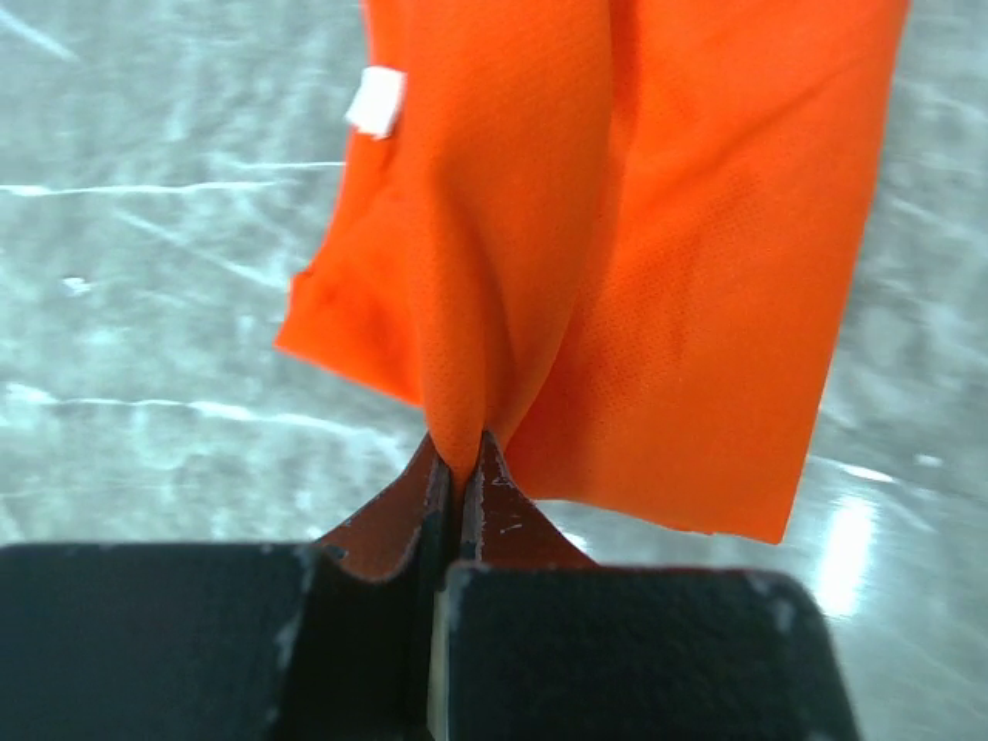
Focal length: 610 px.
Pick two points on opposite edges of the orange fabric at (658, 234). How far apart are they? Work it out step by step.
Actual size ~ 18.3 cm
Opposite edges: (348, 163), (849, 278)
Apparent size = sqrt((849 - 348)**2 + (278 - 163)**2) = 514 px
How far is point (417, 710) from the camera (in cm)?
7.2
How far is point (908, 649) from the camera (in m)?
0.195
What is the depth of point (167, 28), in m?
0.274
